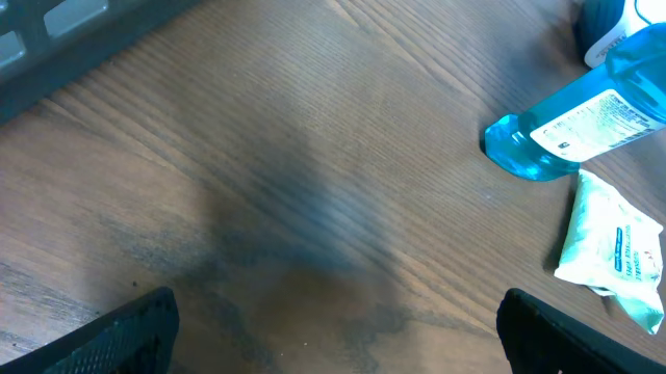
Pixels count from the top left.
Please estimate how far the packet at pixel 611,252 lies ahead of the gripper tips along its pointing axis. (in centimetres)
12.9 cm.
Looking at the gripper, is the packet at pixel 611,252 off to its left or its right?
Right.
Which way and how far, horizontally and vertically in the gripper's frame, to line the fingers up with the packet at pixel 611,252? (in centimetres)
Right 20.3 cm, then down 7.9 cm.
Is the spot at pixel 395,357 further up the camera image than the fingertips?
No.
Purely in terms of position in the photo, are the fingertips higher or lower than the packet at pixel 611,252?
Lower.
